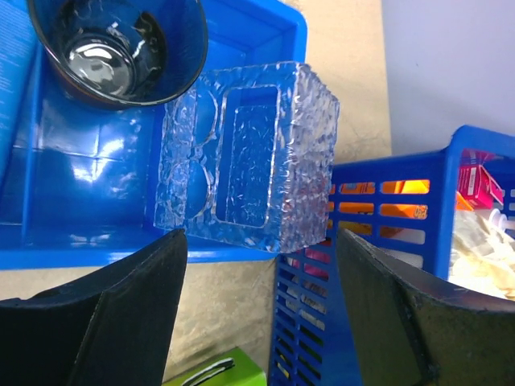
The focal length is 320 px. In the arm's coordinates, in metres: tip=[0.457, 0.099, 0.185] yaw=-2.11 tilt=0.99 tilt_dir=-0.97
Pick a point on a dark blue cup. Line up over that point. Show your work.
Dark blue cup: pixel (122, 54)
Going straight down, the gripper lands at: (227, 228)
Offset right in the image ≈ -0.040 m
Offset up in the image ≈ 0.124 m
Image right, in the arm's axes = (cos(yaw), sin(yaw)) = (cos(-2.11), sin(-2.11)) = (-0.513, -0.858)
Image up, in the arm's axes = (-sin(yaw), cos(yaw)) = (0.858, -0.513)
Move = offset right * image right + offset up * image up = -0.040 * (-0.513, -0.858) + 0.124 * (0.858, -0.513) = (0.127, -0.029) m
Target = tip + move = (0.457, 0.099) + (0.127, -0.029) = (0.584, 0.070) m
Distance to move = sqrt(0.127^2 + (-0.029)^2) = 0.130 m
Lined up to begin with (within 0.02 m)? 0.130 >= 0.02, so no
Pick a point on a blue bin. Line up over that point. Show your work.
Blue bin: pixel (311, 353)
Going straight down, the gripper lands at: (227, 228)
Offset right in the image ≈ 0.123 m
Offset up in the image ≈ -0.135 m
Image right, in the arm's axes = (cos(yaw), sin(yaw)) = (cos(-2.11), sin(-2.11)) = (-0.513, -0.858)
Image up, in the arm's axes = (-sin(yaw), cos(yaw)) = (0.858, -0.513)
Move = offset right * image right + offset up * image up = 0.123 * (-0.513, -0.858) + (-0.135) * (0.858, -0.513) = (-0.179, -0.036) m
Target = tip + move = (0.457, 0.099) + (-0.179, -0.036) = (0.278, 0.063) m
Distance to move = sqrt((-0.179)^2 + (-0.036)^2) = 0.183 m
Lined up to begin with (within 0.02 m)? 0.183 >= 0.02, so no
